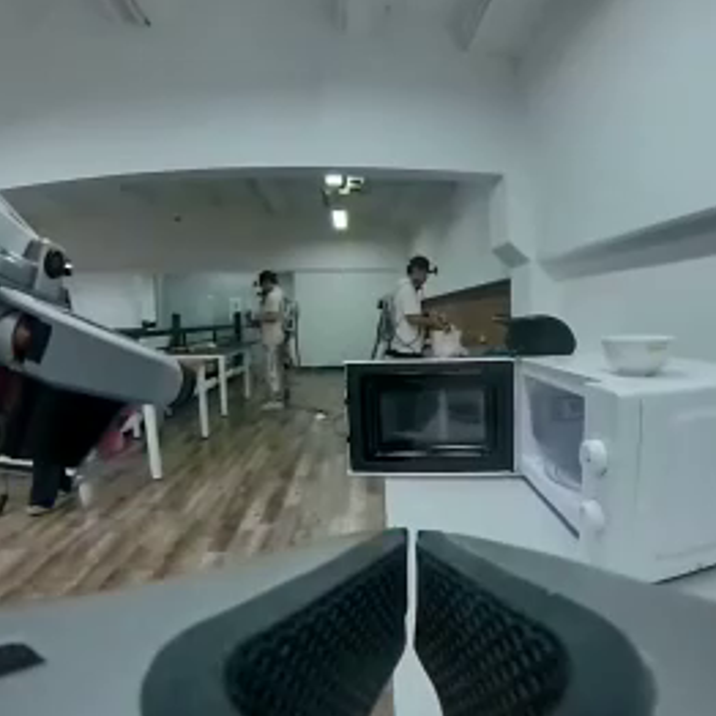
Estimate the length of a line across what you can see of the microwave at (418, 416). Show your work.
Actual size ~ 34.4 cm
Opposite edges: (348, 416), (512, 416)
Apparent size = 512 - 348 = 164 px
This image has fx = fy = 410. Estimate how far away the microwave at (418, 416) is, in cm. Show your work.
Distance from the camera = focal length * actual size / apparent size = 410 * 34.4 / 164 = 86.0 cm
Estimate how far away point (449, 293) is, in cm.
518.3
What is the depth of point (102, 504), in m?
2.075
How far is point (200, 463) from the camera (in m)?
2.946
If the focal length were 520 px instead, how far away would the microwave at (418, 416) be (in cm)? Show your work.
Distance from the camera = focal length * actual size / apparent size = 520 * 34.4 / 164 = 109.1 cm
